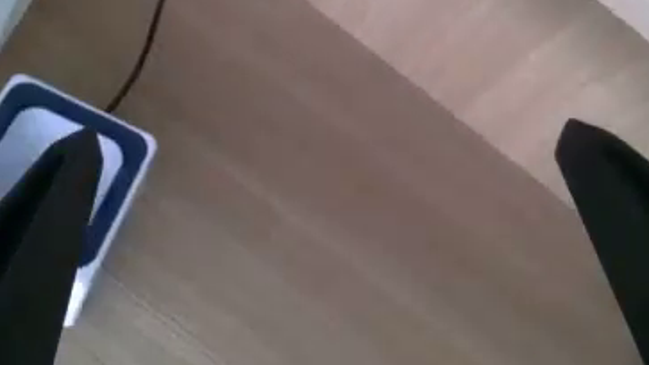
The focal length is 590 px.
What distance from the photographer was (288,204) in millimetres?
471

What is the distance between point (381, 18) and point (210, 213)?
0.252 metres

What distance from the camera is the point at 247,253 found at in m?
0.432

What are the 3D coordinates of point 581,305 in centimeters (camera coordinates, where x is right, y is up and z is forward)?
(24.7, -11.8, 58.1)

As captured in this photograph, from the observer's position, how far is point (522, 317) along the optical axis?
535 mm

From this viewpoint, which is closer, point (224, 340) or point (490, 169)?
point (224, 340)

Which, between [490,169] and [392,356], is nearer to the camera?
[392,356]

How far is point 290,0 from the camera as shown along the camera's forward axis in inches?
22.90

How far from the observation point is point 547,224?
614mm

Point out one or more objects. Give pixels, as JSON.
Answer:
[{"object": "scanner", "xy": [42, 185]}]

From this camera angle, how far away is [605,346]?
568 mm

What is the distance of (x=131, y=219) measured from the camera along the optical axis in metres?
0.400

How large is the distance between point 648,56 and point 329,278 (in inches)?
12.02

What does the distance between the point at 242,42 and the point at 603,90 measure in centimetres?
31.7

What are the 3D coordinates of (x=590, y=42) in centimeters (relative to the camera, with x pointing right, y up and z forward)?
(21.4, 11.4, 48.4)

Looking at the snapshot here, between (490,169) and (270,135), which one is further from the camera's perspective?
(490,169)

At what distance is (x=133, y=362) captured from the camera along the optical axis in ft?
1.173

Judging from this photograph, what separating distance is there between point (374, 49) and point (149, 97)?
0.232 metres
